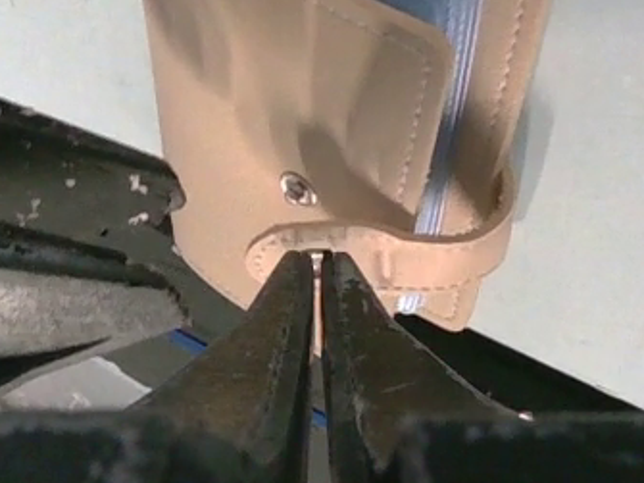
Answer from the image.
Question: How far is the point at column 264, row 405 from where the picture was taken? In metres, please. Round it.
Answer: approx. 0.08 metres

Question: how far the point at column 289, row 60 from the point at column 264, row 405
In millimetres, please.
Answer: approx. 78 millimetres

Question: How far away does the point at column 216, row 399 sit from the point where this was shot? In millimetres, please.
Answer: approx. 82 millimetres

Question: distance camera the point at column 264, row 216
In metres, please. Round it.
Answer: approx. 0.17 metres

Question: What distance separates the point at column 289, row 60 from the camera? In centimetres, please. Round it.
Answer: approx. 14 centimetres

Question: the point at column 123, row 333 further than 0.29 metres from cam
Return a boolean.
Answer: false

